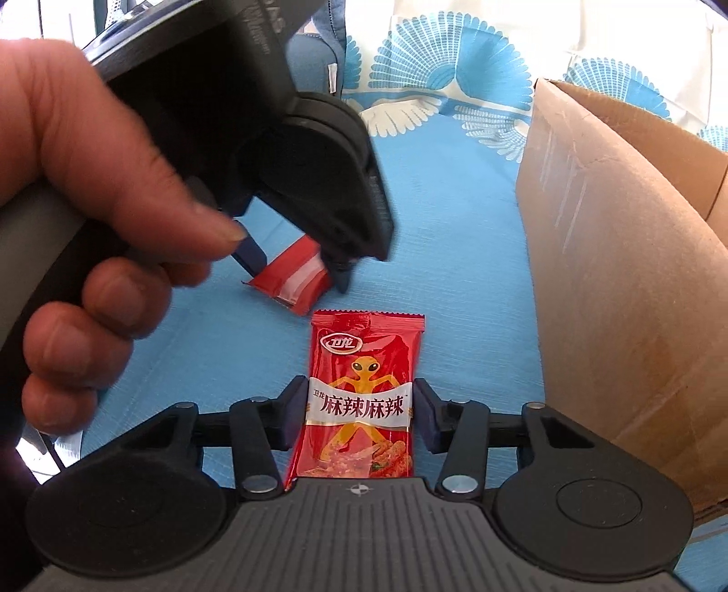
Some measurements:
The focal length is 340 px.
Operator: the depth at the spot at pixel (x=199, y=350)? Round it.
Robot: Estimated at 0.20 m.
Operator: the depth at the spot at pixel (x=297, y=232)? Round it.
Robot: Estimated at 0.28 m.
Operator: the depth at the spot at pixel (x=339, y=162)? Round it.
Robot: Estimated at 0.11 m.
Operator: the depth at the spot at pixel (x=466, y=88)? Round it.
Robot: Estimated at 0.43 m.
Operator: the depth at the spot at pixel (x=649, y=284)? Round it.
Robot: Estimated at 0.08 m.
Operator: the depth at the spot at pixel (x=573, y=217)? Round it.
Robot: Estimated at 0.15 m.
